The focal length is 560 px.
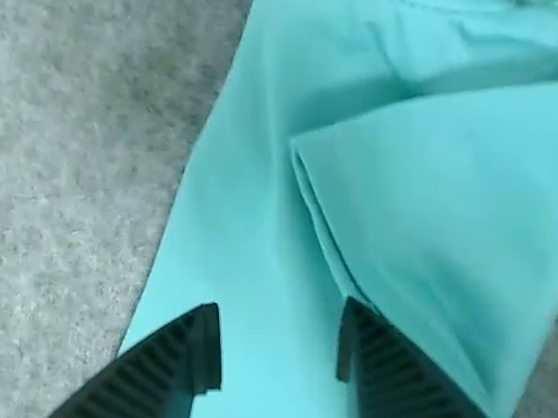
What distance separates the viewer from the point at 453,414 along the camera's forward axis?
0.301ft

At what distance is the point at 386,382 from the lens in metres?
0.103

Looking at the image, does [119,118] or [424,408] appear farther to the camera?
[119,118]

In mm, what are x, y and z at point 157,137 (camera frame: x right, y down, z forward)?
(-36, -21, 163)

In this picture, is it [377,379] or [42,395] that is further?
[42,395]

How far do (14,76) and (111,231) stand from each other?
0.053 m

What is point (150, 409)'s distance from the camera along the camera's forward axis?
0.096 m

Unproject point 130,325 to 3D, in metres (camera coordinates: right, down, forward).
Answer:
(-0.048, 0.038, 0.180)

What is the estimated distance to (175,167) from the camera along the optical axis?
16.5cm

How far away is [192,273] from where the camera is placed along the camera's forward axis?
6.63 inches

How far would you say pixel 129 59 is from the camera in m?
0.157

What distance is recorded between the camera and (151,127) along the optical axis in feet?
0.533

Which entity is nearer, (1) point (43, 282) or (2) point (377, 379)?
(2) point (377, 379)

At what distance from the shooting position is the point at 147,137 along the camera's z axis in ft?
0.536

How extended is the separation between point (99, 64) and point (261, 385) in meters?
0.108

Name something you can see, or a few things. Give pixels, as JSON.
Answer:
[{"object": "teal shirt", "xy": [416, 174]}]

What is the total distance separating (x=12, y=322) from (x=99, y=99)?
0.080 m

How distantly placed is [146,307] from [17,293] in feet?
0.140
